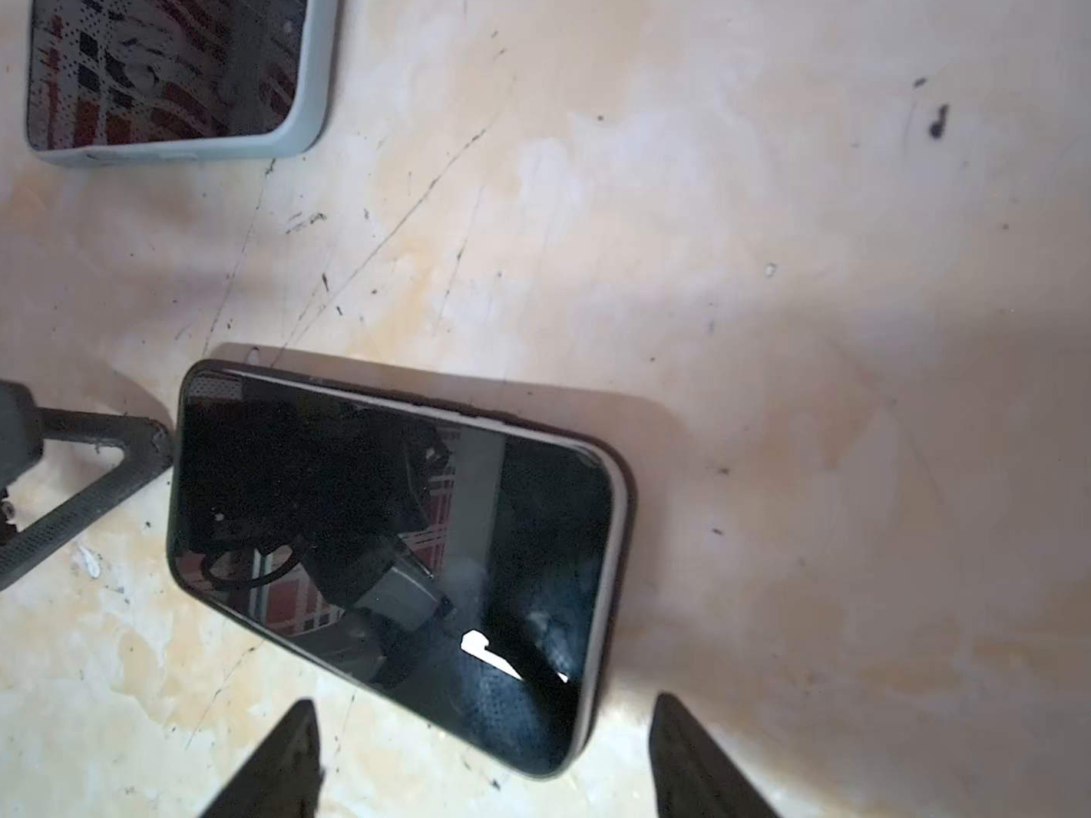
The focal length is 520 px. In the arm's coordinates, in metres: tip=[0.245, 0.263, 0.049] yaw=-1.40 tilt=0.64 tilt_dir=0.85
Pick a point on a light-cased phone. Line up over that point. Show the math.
Light-cased phone: at (170, 68)
Where the gripper would land: (524, 670)
Offset right in the image ≈ -0.118 m
Offset up in the image ≈ 0.164 m
Image right, in the arm's axes = (cos(yaw), sin(yaw)) = (cos(-1.40), sin(-1.40)) = (0.170, -0.985)
Image up, in the arm's axes = (-sin(yaw), cos(yaw)) = (0.985, 0.170)
Move = offset right × image right + offset up × image up = -0.118 × (0.170, -0.985) + 0.164 × (0.985, 0.170) = (0.141, 0.144) m
Target = tip + move = (0.245, 0.263) + (0.141, 0.144) = (0.386, 0.407) m
Distance to move = √(0.141² + 0.144²) = 0.202 m
Lined up before moving (within 0.02 m)? 0.202 ≥ 0.02, so no
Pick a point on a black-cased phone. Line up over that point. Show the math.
Black-cased phone: at (394, 563)
Where the gripper would land: (524, 670)
Offset right in the image ≈ -0.035 m
Offset up in the image ≈ 0.021 m
Image right, in the arm's axes = (cos(yaw), sin(yaw)) = (cos(-1.40), sin(-1.40)) = (0.170, -0.985)
Image up, in the arm's axes = (-sin(yaw), cos(yaw)) = (0.985, 0.170)
Move = offset right × image right + offset up × image up = -0.035 × (0.170, -0.985) + 0.021 × (0.985, 0.170) = (0.015, 0.038) m
Target = tip + move = (0.245, 0.263) + (0.015, 0.038) = (0.260, 0.301) m
Distance to move = √(0.015² + 0.038²) = 0.041 m
Lined up before moving (within 0.02 m)? 0.041 ≥ 0.02, so no
